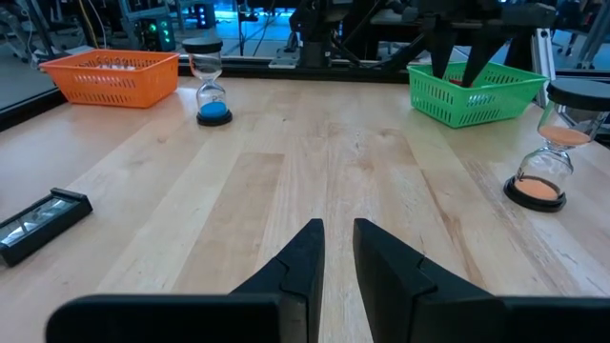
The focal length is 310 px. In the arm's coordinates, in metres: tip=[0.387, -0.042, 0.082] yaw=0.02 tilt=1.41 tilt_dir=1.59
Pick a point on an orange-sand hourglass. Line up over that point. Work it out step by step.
Orange-sand hourglass: pixel (575, 114)
Spot straight below the gripper: below the image
Gap right in the image ≈ 0.182 m
Gap up in the image ≈ 0.127 m
Image right, in the arm's axes = (cos(yaw), sin(yaw)) = (cos(0.02), sin(0.02)) = (1.000, 0.020)
Image up, in the arm's axes = (-sin(yaw), cos(yaw)) = (-0.020, 1.000)
Move = gap right · image right + gap up · image up = 0.182 · (1.000, 0.020) + 0.127 · (-0.020, 1.000) = (0.179, 0.131) m
Target = tip + move = (0.387, -0.042) + (0.179, 0.131) = (0.566, 0.089) m
Distance to move = √(0.179² + 0.131²) = 0.222 m
Lined up already (within 0.02 m)? 0.222 ≥ 0.02, so no
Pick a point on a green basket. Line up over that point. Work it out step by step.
Green basket: pixel (494, 100)
Spot straight below the gripper: below the image
Gap right in the image ≈ 0.224 m
Gap up in the image ≈ 0.298 m
Image right, in the arm's axes = (cos(yaw), sin(yaw)) = (cos(0.02), sin(0.02)) = (1.000, 0.020)
Image up, in the arm's axes = (-sin(yaw), cos(yaw)) = (-0.020, 1.000)
Move = gap right · image right + gap up · image up = 0.224 · (1.000, 0.020) + 0.298 · (-0.020, 1.000) = (0.218, 0.302) m
Target = tip + move = (0.387, -0.042) + (0.218, 0.302) = (0.605, 0.260) m
Distance to move = √(0.218² + 0.302²) = 0.372 m
Lined up already (within 0.02 m)? 0.372 ≥ 0.02, so no
